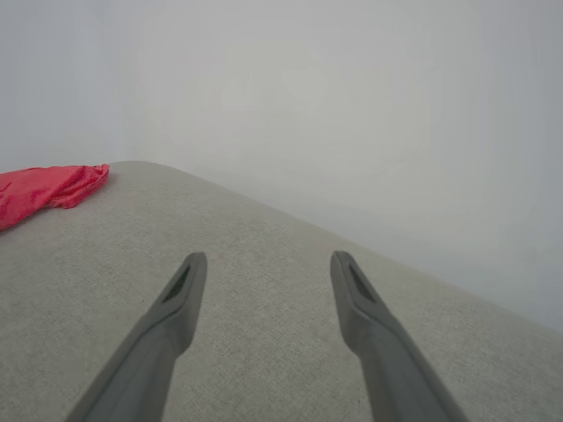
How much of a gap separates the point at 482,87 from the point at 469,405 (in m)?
0.324

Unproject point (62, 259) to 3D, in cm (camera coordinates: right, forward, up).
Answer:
(-22.1, 28.8, -4.9)

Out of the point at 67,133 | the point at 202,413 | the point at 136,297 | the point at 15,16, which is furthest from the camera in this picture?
the point at 67,133

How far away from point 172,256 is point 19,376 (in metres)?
0.147

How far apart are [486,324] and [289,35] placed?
0.429 metres

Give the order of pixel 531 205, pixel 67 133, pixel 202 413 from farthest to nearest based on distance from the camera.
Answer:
pixel 67 133 > pixel 531 205 > pixel 202 413

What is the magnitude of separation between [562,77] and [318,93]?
0.271 m

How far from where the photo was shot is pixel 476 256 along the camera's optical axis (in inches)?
16.61

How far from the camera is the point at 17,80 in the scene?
0.689 m

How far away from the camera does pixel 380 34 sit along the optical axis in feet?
1.270

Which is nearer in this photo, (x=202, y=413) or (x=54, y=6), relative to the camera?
(x=202, y=413)

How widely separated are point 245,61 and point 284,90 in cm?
8.7

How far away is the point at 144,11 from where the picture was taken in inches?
23.47

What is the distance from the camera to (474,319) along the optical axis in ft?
0.820

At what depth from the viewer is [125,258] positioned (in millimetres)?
289

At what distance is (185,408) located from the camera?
6.70 inches

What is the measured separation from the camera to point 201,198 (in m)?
0.412

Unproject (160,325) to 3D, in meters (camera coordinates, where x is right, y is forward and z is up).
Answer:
(-0.030, 0.072, -0.029)

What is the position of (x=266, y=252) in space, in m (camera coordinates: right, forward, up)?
(-0.015, 0.310, -0.043)

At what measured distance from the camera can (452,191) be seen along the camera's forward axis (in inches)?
16.08

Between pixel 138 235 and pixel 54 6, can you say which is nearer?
pixel 138 235

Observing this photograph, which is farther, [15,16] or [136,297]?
[15,16]
